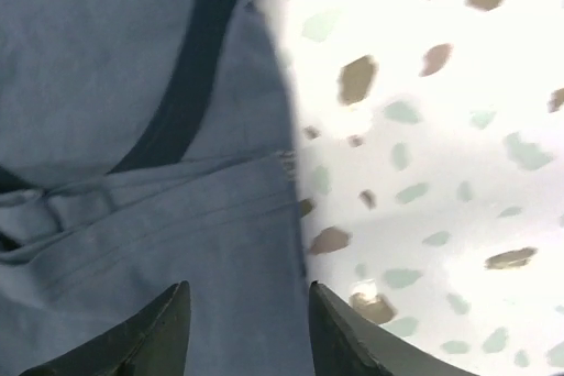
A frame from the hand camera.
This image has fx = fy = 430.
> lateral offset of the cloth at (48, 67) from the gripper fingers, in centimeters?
10.6 centimetres to the left
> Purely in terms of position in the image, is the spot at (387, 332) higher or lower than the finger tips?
lower
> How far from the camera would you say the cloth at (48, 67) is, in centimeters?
~22.7 centimetres
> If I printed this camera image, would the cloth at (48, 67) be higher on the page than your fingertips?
yes
